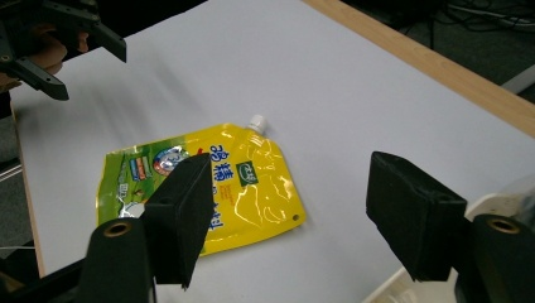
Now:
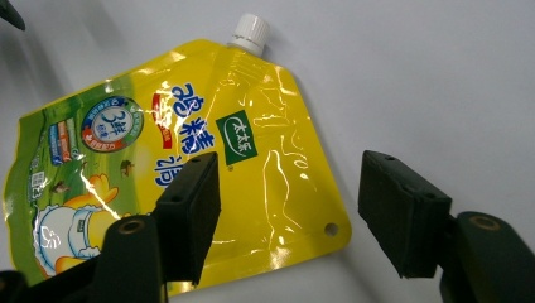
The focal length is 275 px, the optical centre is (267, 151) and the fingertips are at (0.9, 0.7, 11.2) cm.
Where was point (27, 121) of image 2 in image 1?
[110, 156]
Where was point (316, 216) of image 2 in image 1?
[287, 212]
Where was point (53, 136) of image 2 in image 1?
[133, 165]
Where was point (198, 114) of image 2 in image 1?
[225, 160]
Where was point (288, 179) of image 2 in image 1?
[273, 196]
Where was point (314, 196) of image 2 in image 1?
[287, 203]
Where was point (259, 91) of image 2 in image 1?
[260, 152]
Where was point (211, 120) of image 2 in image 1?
[233, 164]
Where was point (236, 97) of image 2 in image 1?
[247, 154]
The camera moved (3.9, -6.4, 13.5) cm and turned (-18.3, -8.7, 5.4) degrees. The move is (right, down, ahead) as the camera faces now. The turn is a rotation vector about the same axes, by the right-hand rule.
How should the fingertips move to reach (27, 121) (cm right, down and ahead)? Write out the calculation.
In image 1: (110, 156)
Lens distortion: small
With the camera's turn undone = (110, 156) rotated by (18.3, 8.7, -5.4) degrees = (154, 81)
Shift in x = 154 - 27 = 127 px
Pixels from centre = 154 - 267 = -113 px
Depth = (focal length · move right - pixels from centre · move ahead) / shift = (275 · 3.9 - (-113) · 13.5) / 127 = (1072.5 - (-1525.5)) / 127 = 2598 / 127 = 20.5 cm
Right of the camera ≈ -18.1 cm
Down from the camera ≈ -2.2 cm
From the fingertips = (right, down, depth) - fingertips = (-18.1, -2.2, 20.5) - (0.9, 0.7, 11.2) = (-19.0, -2.9, 9.3) cm
If I closed now, would that point be between the fingertips? no
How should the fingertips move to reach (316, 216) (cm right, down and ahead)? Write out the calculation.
In image 1: (287, 212)
Lens distortion: small
With the camera's turn undone = (287, 212) rotated by (18.3, 8.7, -5.4) degrees = (331, 119)
Shift in y = 119 - 216 = -97 px
Pixels from centre = 119 - 151 = -32 px
Depth = (focal length · move down - pixels from centre · move ahead) / shift = (275 · (-6.4) - (-32) · 13.5) / (-97) = (-1760 - (-432)) / (-97) = -1328 / (-97) = 13.7 cm
Right of the camera = (x - centre x) · depth / focal length = (316 - 267) · 13.7 / 275 = 2.4 cm
Down from the camera = (y - centre y) · depth / focal length = (216 - 151) · 13.7 / 275 = 3.2 cm
From the fingertips = (right, down, depth) - fingertips = (2.4, 3.2, 13.7) - (0.9, 0.7, 11.2) = (1.5, 2.5, 2.5) cm
If I closed now, would that point be between the fingertips? no
